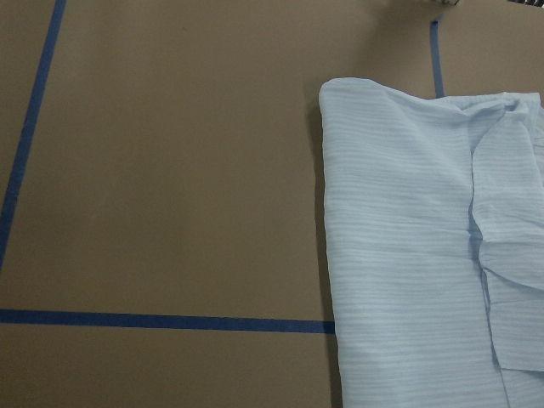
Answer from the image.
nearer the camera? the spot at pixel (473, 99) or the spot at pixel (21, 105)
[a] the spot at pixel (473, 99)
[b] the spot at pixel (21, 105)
[b]
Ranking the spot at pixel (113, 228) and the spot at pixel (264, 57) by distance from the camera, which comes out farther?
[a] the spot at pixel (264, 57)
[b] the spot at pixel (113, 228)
[a]
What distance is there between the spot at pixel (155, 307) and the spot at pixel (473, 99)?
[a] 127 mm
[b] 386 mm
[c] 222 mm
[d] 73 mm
[b]
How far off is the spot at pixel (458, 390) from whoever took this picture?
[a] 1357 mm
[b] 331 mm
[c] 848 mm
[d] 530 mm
[b]
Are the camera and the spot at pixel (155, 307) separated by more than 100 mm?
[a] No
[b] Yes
[b]
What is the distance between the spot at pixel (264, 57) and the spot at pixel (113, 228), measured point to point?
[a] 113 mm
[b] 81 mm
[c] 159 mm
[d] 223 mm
[d]
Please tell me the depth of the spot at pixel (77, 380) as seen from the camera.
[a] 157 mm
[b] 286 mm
[b]
